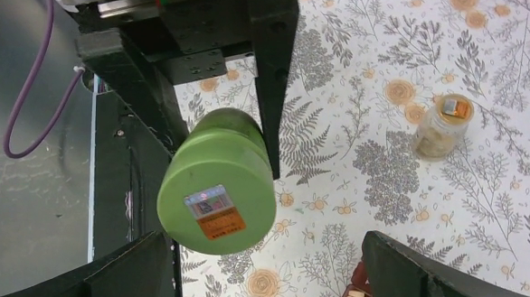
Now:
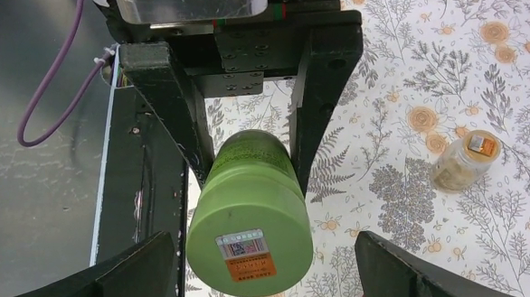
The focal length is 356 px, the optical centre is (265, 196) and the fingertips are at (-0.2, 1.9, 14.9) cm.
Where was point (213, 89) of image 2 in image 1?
[179, 75]
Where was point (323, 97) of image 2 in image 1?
[274, 63]
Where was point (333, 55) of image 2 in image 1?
[272, 18]
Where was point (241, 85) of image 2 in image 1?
[204, 66]
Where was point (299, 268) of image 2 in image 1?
[267, 219]
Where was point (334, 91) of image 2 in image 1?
[282, 55]
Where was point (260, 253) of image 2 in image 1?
[226, 208]
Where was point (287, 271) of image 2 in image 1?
[255, 223]
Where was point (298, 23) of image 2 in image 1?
out of view
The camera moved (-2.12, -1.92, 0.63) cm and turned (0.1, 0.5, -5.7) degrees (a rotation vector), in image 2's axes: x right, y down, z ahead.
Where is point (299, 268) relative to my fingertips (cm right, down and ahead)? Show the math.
Match in image 1: (267, 219)
Lens distortion: small
Corrected for the turn = (267, 219) rotated by (-0.1, -0.5, 5.7) degrees = (262, 220)
Parallax in y = 220 - 268 = -48 px
Pixels from centre = 220 - 196 = 24 px
Depth = (focal length × move down - pixels from centre × move ahead) / parallax = (356 × (-1.92) - 24 × 0.63) / (-48) = (-683.52 - 15.12) / (-48) = -698.64 / (-48) = 14.6 cm
Right of the camera = (x - centre x) × depth / focal length = (299 - 265) × 14.6 / 356 = 1.4 cm
Down from the camera = (y - centre y) × depth / focal length = (268 - 196) × 14.6 / 356 = 3.0 cm
Offset = (right, down, depth) - fingertips = (1.4, 3.0, 14.6) - (-0.2, 1.9, 14.9) = (1.6, 1.1, -0.3) cm
Between the fingers? yes
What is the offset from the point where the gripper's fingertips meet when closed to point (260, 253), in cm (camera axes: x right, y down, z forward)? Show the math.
Match in image 1: (226, 208)
Lens distortion: small
Corrected for the turn = (226, 208) rotated by (-0.1, -0.5, 5.7) degrees = (222, 205)
Parallax in y = 205 - 253 = -48 px
Pixels from centre = 205 - 196 = 9 px
Depth = (focal length × move down - pixels from centre × move ahead) / parallax = (356 × (-1.92) - 9 × 0.63) / (-48) = (-683.52 - 5.67) / (-48) = -689.19 / (-48) = 14.4 cm
Right of the camera = (x - centre x) × depth / focal length = (260 - 265) × 14.4 / 356 = -0.2 cm
Down from the camera = (y - centre y) × depth / focal length = (253 - 196) × 14.4 / 356 = 2.3 cm
Offset = (right, down, depth) - fingertips = (-0.2, 2.3, 14.4) - (-0.2, 1.9, 14.9) = (0.0, 0.4, -0.5) cm
Between the fingers? yes
